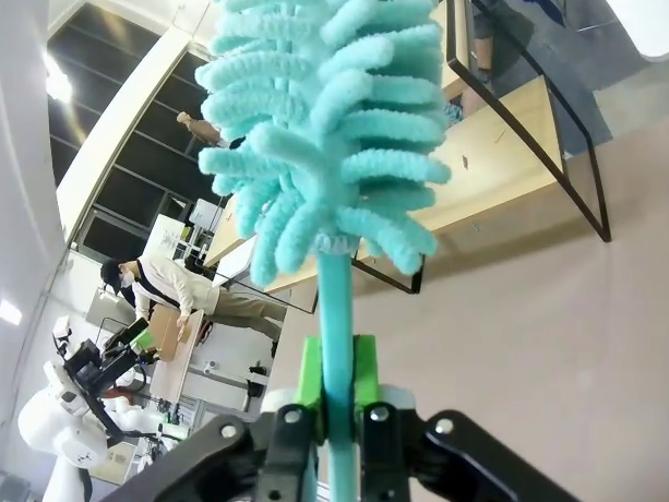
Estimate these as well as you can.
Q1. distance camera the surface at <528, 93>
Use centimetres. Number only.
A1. 48.6

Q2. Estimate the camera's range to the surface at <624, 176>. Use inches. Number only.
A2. 18.3

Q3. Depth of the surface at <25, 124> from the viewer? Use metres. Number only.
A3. 2.217

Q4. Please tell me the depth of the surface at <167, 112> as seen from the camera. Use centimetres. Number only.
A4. 608.3

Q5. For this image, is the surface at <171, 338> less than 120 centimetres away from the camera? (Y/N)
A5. N

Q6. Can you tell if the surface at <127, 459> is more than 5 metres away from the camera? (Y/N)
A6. N

